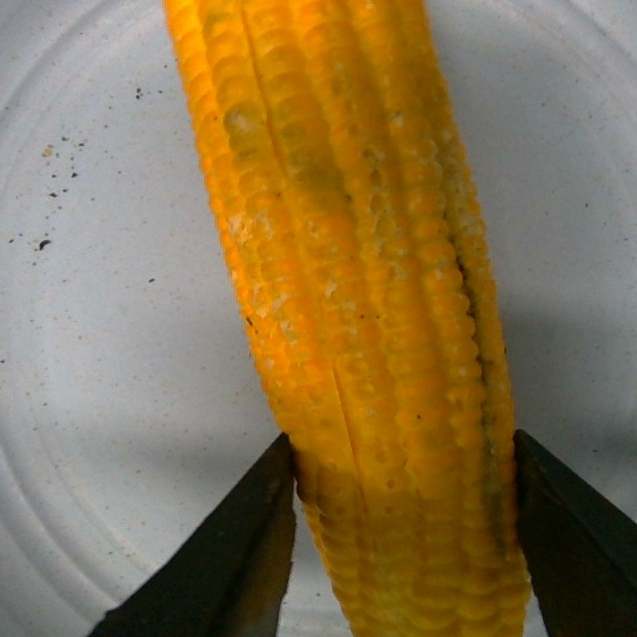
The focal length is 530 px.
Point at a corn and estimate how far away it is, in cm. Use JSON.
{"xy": [335, 166], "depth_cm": 8.0}
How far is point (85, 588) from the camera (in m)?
0.13
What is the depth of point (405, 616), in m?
0.09
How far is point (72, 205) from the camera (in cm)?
12.9
